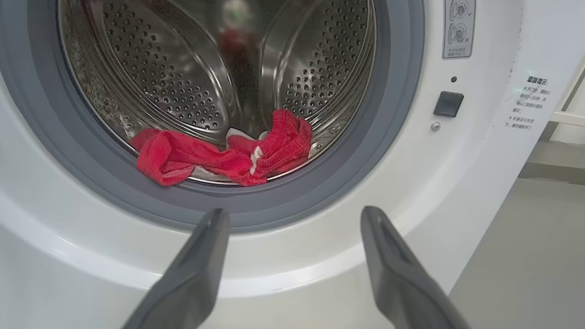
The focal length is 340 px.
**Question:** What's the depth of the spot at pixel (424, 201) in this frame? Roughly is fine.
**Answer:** 0.35 m.

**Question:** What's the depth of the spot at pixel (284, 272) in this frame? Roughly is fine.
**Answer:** 0.39 m.

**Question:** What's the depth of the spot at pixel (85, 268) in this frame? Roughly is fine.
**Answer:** 0.35 m.

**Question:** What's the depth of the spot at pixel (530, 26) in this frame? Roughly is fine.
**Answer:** 0.26 m.

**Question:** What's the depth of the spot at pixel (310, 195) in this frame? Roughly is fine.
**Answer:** 0.35 m.

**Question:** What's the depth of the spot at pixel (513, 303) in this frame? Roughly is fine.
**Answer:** 0.72 m.

